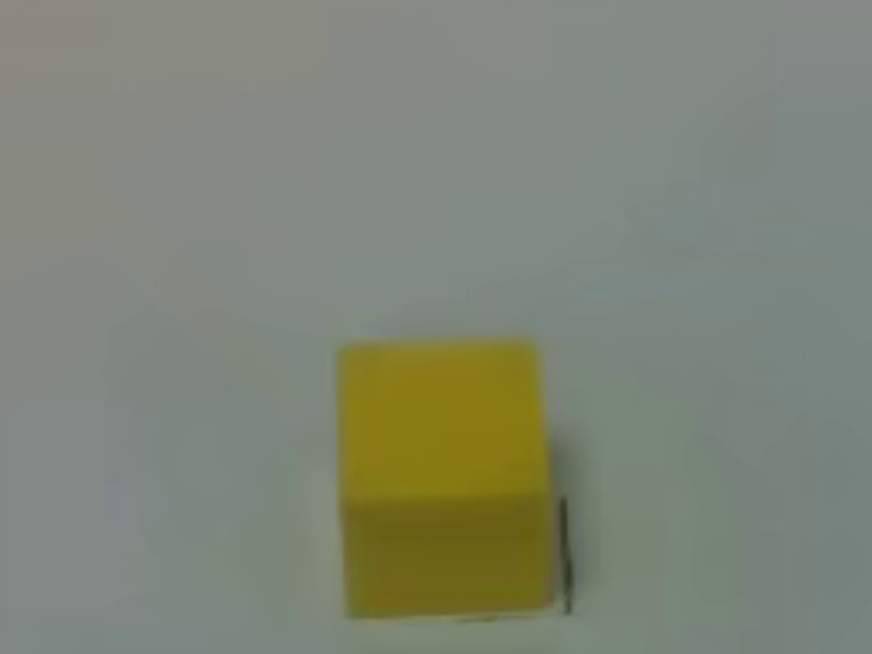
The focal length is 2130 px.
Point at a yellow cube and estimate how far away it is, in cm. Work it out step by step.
Pixel: (450, 459)
Edges: (448, 344), (448, 613)
Apparent size = 613 − 344 = 269 px
Physical size ≈ 5.4 cm
Distance = focal length × physical size / apparent size = 2130 × 5.4 / 269 = 42.8 cm
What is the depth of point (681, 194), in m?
0.51
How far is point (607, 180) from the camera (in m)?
0.51
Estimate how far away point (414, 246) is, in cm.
49.5
